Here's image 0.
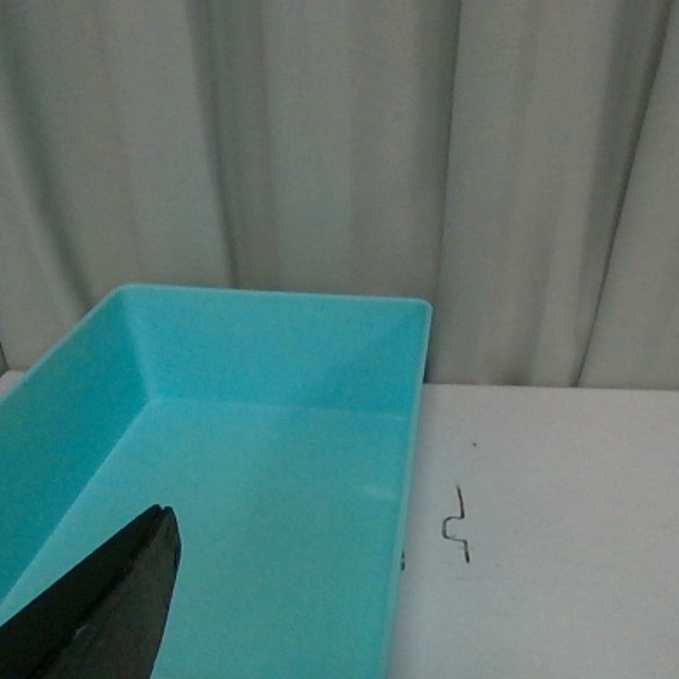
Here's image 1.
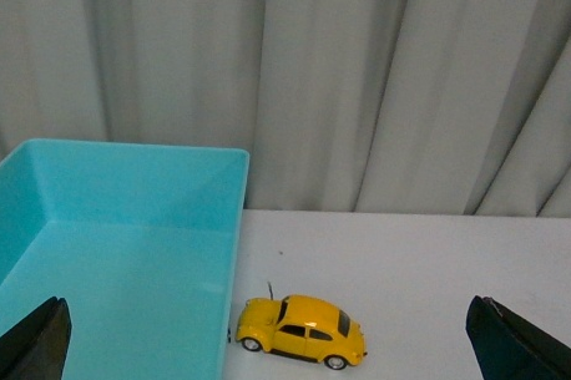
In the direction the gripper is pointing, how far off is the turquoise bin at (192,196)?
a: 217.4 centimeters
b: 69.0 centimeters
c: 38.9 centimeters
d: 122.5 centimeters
c
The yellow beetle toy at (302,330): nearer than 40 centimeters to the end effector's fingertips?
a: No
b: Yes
b
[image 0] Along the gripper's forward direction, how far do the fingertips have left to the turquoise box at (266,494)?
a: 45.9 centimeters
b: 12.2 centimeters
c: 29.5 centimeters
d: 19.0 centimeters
c
